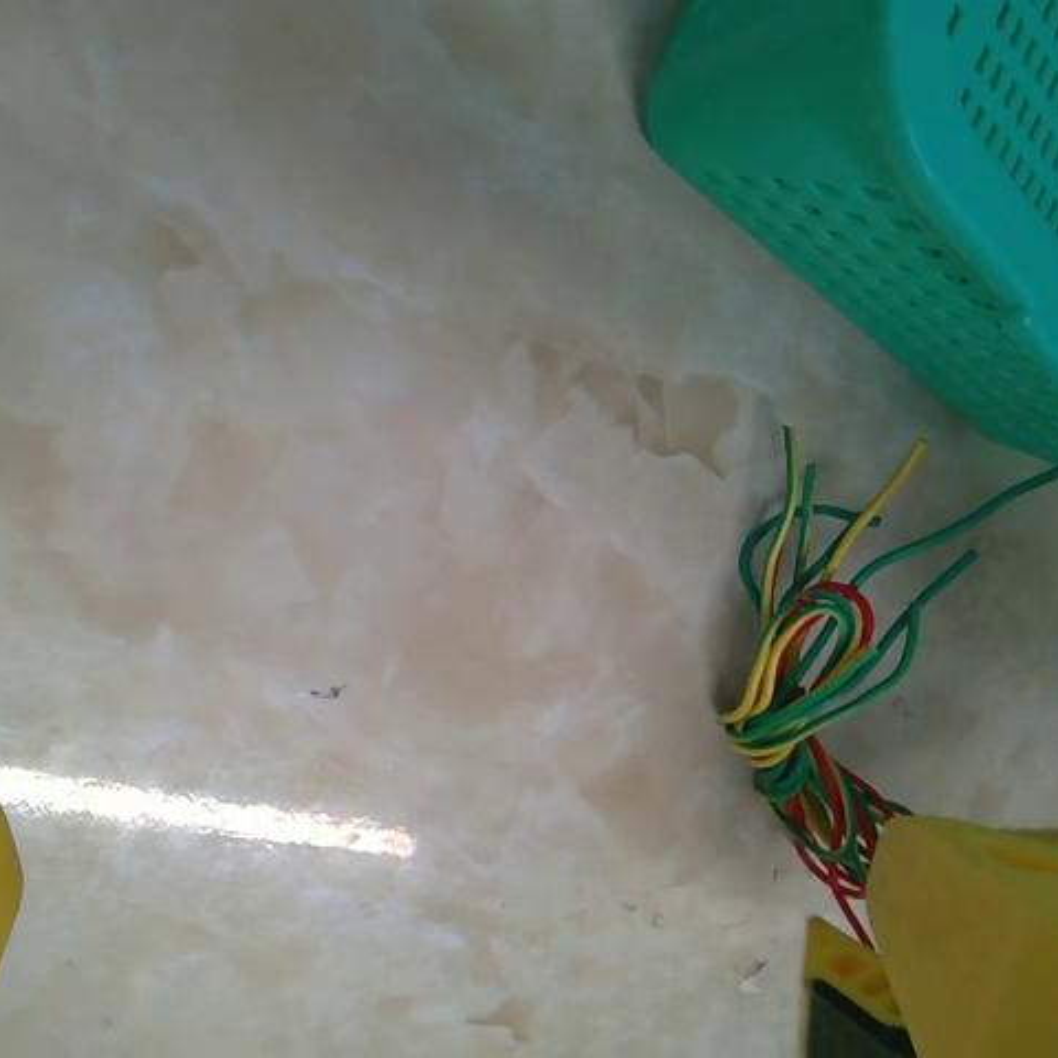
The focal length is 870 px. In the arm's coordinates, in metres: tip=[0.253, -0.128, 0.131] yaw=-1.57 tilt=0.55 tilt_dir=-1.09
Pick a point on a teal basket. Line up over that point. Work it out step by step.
Teal basket: pixel (915, 199)
Going straight down, the gripper lands at: (191, 589)
Offset right in the image: about 0.091 m
Offset up in the image: about 0.076 m
Image right, in the arm's axes = (cos(yaw), sin(yaw)) = (cos(-1.57), sin(-1.57)) = (0.001, -1.000)
Image up, in the arm's axes = (-sin(yaw), cos(yaw)) = (1.000, 0.001)
Move = offset right * image right + offset up * image up = 0.091 * (0.001, -1.000) + 0.076 * (1.000, 0.001) = (0.076, -0.091) m
New position = tip + move = (0.253, -0.128) + (0.076, -0.091) = (0.329, -0.219) m
Distance to move = sqrt(0.076^2 + (-0.091)^2) = 0.119 m
Already lined up (within 0.02 m)? 0.119 >= 0.02, so no
